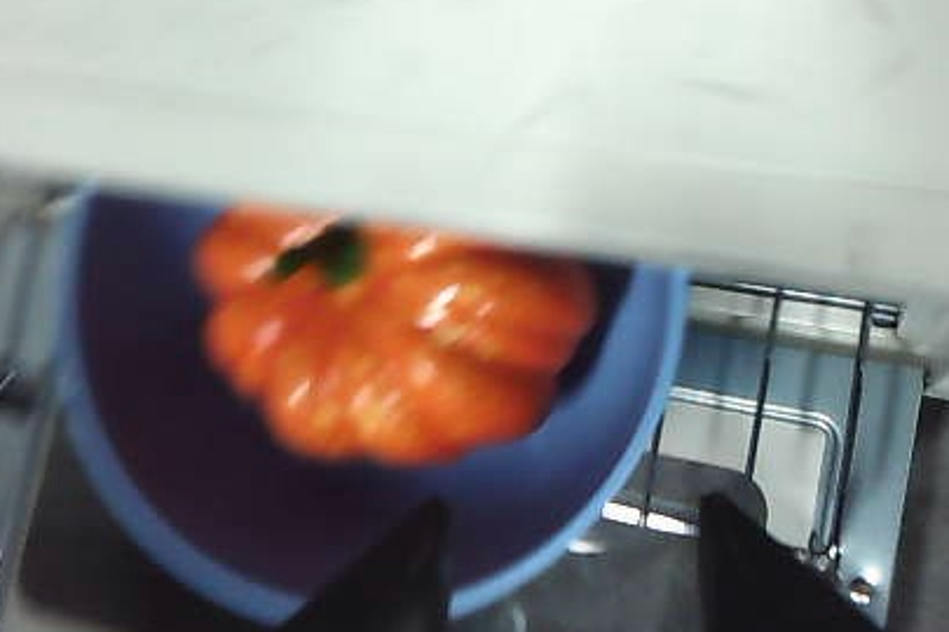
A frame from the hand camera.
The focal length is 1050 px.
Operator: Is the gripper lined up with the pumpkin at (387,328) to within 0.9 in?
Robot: No.
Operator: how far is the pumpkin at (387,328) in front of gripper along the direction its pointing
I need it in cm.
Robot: About 8.1 cm.
